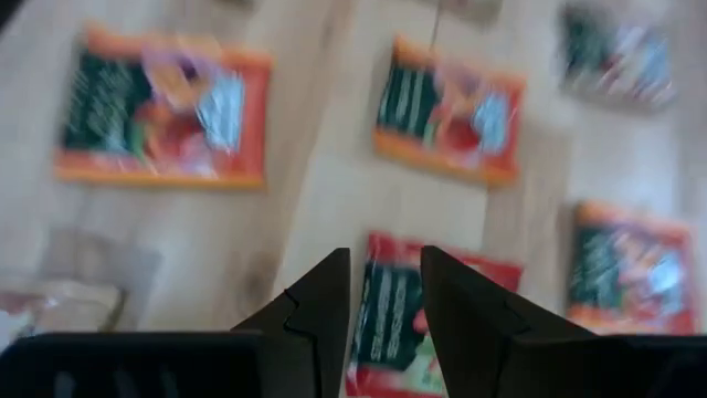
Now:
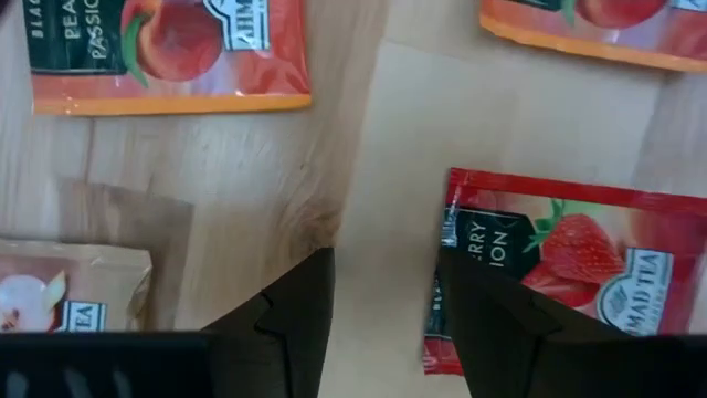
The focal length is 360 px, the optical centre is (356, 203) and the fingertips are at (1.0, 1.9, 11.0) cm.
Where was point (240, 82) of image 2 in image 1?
[215, 168]
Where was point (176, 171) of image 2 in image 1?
[152, 228]
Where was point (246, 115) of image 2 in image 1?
[215, 191]
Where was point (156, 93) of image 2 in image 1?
[152, 169]
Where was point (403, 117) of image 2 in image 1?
[327, 199]
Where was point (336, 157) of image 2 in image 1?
[278, 223]
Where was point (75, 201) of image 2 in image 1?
[63, 247]
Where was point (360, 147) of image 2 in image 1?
[296, 217]
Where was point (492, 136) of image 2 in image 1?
[386, 215]
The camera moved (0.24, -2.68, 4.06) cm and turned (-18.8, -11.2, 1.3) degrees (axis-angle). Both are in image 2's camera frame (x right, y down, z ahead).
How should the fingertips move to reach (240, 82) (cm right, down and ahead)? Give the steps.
Same point in image 1: (215, 168)
Lens distortion: small
Corrected for the turn = (215, 168) rotated by (18.8, 11.2, -1.3) degrees = (281, 48)
Shift in x = 281 - 240 = 41 px
Pixels from centre = 281 - 356 = -75 px
Depth = (focal length * move right - pixels from centre * move ahead) / shift = (360 * 0.24 - (-75) * 4.06) / 41 = (86.4 - (-304.5)) / 41 = 390.9 / 41 = 9.5 cm
Right of the camera = (x - centre x) * depth / focal length = (240 - 356) * 9.5 / 360 = -3.1 cm
Down from the camera = (y - centre y) * depth / focal length = (82 - 203) * 9.5 / 360 = -3.2 cm
Offset = (right, down, depth) - fingertips = (-3.1, -3.2, 9.5) - (1.0, 1.9, 11.0) = (-4.1, -5.1, -1.5) cm
Between the fingers? no
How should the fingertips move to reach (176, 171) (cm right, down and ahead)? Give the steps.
Same point in image 1: (152, 228)
Lens distortion: small
Corrected for the turn = (152, 228) rotated by (18.8, 11.2, -1.3) degrees = (232, 114)
Shift in y = 114 - 171 = -57 px
Pixels from centre = 114 - 203 = -89 px
Depth = (focal length * move down - pixels from centre * move ahead) / shift = (360 * (-2.68) - (-89) * 4.06) / (-57) = (-964.8 - (-361.34)) / (-57) = -603.46 / (-57) = 10.6 cm
Right of the camera = (x - centre x) * depth / focal length = (176 - 356) * 10.6 / 360 = -5.3 cm
Down from the camera = (y - centre y) * depth / focal length = (171 - 203) * 10.6 / 360 = -0.9 cm
Offset = (right, down, depth) - fingertips = (-5.3, -0.9, 10.6) - (1.0, 1.9, 11.0) = (-6.3, -2.8, -0.4) cm
Between the fingers? no
